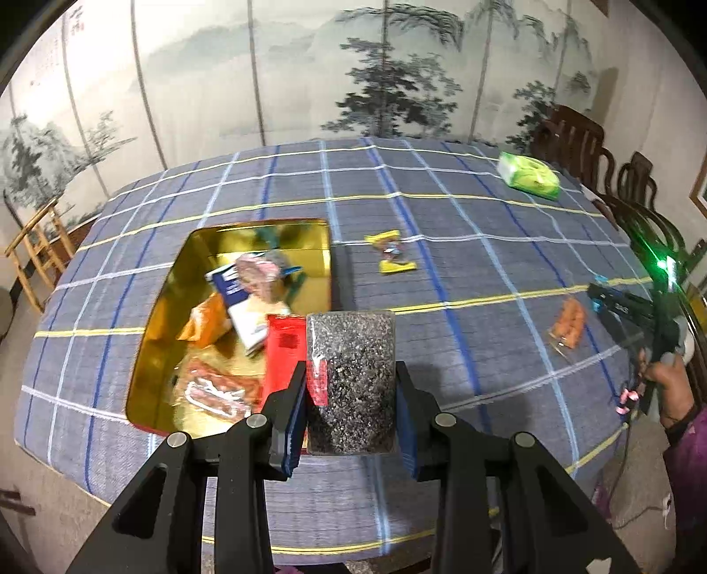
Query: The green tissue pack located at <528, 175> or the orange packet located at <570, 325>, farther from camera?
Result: the green tissue pack
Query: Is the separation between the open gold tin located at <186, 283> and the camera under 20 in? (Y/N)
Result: Y
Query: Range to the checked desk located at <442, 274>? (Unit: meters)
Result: 0.313 m
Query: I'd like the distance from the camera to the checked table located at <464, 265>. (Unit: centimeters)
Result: 32.2 cm
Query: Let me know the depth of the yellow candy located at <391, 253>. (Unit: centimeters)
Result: 30.6 cm
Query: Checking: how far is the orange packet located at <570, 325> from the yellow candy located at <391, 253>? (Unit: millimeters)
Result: 241 mm
